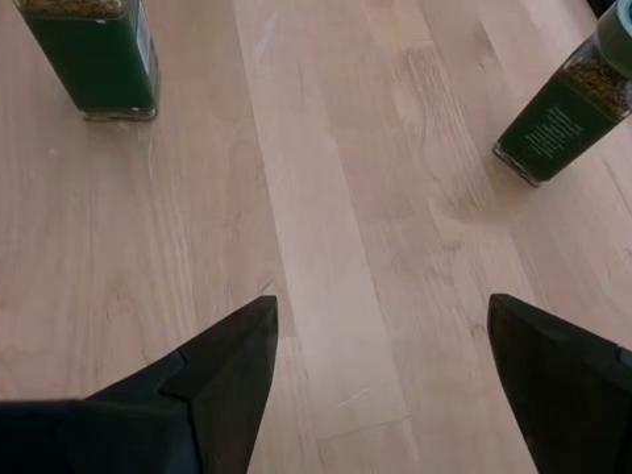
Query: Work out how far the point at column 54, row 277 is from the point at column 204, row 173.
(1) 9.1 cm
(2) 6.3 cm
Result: 1
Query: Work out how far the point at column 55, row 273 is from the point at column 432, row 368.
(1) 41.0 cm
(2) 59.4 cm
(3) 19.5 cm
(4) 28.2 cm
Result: 3
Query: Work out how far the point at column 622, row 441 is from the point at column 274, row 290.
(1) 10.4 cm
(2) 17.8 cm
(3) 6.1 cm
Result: 2
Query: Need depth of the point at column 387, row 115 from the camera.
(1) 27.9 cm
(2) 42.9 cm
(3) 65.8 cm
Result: 1
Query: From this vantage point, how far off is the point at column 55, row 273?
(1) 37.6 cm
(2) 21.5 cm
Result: 2
